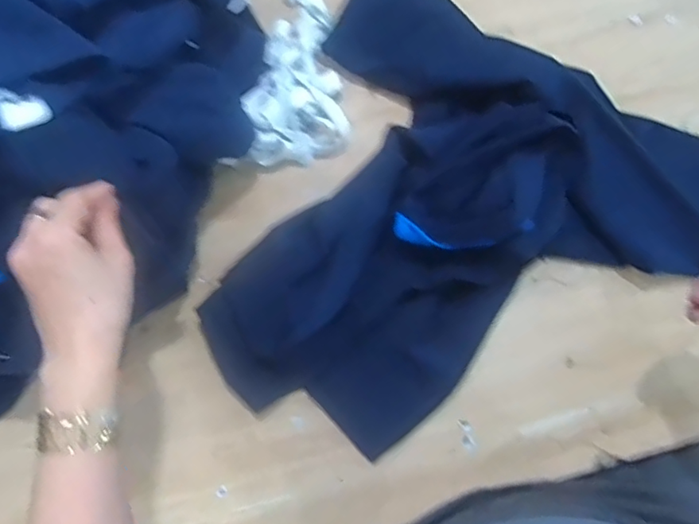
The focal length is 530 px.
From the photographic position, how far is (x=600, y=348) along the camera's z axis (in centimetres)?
54.4

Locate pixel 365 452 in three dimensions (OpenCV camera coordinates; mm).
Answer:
(14, 180, 521)

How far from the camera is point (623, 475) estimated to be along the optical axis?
49.3 centimetres

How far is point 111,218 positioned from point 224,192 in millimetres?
226

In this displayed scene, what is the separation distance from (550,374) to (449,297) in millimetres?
121

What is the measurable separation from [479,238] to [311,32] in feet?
1.13

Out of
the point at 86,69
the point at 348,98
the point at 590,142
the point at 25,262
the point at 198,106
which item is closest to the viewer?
the point at 25,262

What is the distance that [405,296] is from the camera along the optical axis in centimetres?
53.8

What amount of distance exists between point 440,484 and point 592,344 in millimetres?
204

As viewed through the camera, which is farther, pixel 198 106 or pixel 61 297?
pixel 198 106

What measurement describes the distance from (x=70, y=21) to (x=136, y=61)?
5.9cm

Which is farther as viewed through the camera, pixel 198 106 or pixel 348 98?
pixel 348 98

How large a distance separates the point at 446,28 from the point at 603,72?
0.643 ft

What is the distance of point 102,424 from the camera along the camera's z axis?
34.7cm

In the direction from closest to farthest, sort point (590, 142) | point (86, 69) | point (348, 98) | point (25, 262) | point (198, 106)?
point (25, 262)
point (86, 69)
point (198, 106)
point (590, 142)
point (348, 98)

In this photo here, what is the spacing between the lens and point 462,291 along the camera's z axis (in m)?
0.55

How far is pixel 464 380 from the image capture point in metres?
0.54

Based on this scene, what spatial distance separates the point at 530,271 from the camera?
57.0 cm

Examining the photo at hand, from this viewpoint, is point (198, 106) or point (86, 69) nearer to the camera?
point (86, 69)

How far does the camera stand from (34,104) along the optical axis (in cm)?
37.8

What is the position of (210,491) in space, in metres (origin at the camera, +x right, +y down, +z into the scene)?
(-0.131, 0.214, 0.512)

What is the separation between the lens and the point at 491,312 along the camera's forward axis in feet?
1.81

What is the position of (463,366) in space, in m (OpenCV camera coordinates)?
(0.111, 0.102, 0.537)
